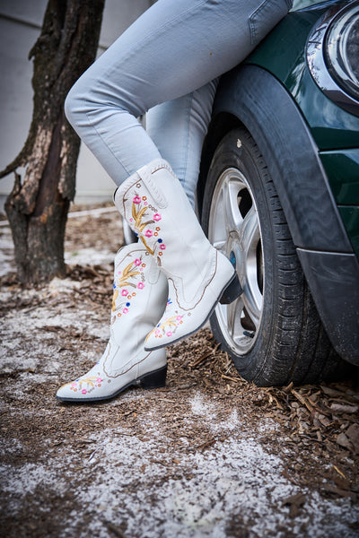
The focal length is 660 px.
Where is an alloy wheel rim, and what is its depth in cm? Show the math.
Location: (242, 255)
Edges: (232, 168), (246, 352)
Size in pixels = sqrt((246 - 232)^2 + (352 - 168)^2) = 185 px
True size ≈ 39.9 cm
Depth = focal length * true size / size in pixels = 660 * 39.9 / 185 = 142.3 cm
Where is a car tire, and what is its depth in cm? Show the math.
Location: (264, 273)
Edges: (224, 137), (291, 381)
Size in pixels = sqrt((291 - 224)^2 + (381 - 137)^2) = 253 px
True size ≈ 48.6 cm
Depth = focal length * true size / size in pixels = 660 * 48.6 / 253 = 126.8 cm
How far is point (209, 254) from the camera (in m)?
1.25
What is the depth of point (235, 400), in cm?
129.0
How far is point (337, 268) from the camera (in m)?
1.08
